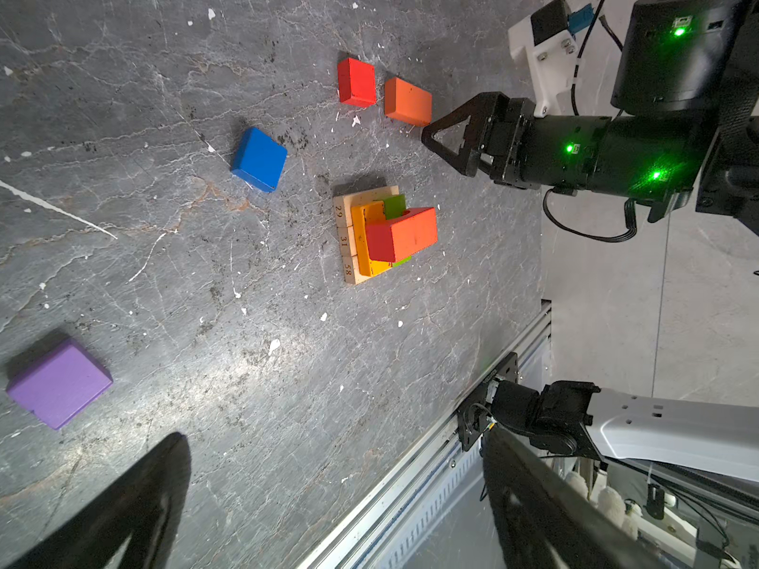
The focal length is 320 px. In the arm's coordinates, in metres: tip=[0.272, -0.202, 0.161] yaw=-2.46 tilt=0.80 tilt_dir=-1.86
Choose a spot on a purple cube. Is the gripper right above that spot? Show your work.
Purple cube: at (65, 380)
Spot straight below the gripper: (186, 342)
Error right in the picture ≈ -0.060 m
Error up in the picture ≈ -0.004 m
Picture right, in the arm's axes = (cos(yaw), sin(yaw)) = (cos(-2.46), sin(-2.46)) = (-0.777, -0.630)
Picture up, in the arm's axes = (-sin(yaw), cos(yaw)) = (0.630, -0.777)
Move = error right × picture right + error up × picture up = -0.060 × (-0.777, -0.630) + (-0.004) × (0.630, -0.777) = (0.044, 0.041) m
New position = tip + move = (0.272, -0.202) + (0.044, 0.041) = (0.316, -0.161) m
Length of the move = √(0.044² + 0.041²) = 0.060 m
Lined up (within 0.02 m)? 0.060 ≥ 0.02, so no
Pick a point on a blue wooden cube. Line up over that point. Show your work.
Blue wooden cube: at (258, 164)
Spot straight below the gripper: (186, 342)
Error right in the picture ≈ 0.044 m
Error up in the picture ≈ 0.111 m
Picture right, in the arm's axes = (cos(yaw), sin(yaw)) = (cos(-2.46), sin(-2.46)) = (-0.777, -0.630)
Picture up, in the arm's axes = (-sin(yaw), cos(yaw)) = (0.630, -0.777)
Move = error right × picture right + error up × picture up = 0.044 × (-0.777, -0.630) + 0.111 × (0.630, -0.777) = (0.036, -0.114) m
New position = tip + move = (0.272, -0.202) + (0.036, -0.114) = (0.308, -0.316) m
Length of the move = √(0.036² + (-0.114)²) = 0.120 m
Lined up before moving (within 0.02 m)? 0.120 ≥ 0.02, so no
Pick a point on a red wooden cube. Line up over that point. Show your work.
Red wooden cube: at (356, 72)
Spot straight below the gripper: (186, 342)
Error right in the picture ≈ 0.132 m
Error up in the picture ≈ 0.196 m
Picture right, in the arm's axes = (cos(yaw), sin(yaw)) = (cos(-2.46), sin(-2.46)) = (-0.777, -0.630)
Picture up, in the arm's axes = (-sin(yaw), cos(yaw)) = (0.630, -0.777)
Move = error right × picture right + error up × picture up = 0.132 × (-0.777, -0.630) + 0.196 × (0.630, -0.777) = (0.021, -0.235) m
New position = tip + move = (0.272, -0.202) + (0.021, -0.235) = (0.293, -0.437) m
Length of the move = √(0.021² + (-0.235)²) = 0.236 m
Lined up before moving (within 0.02 m)? 0.236 ≥ 0.02, so no
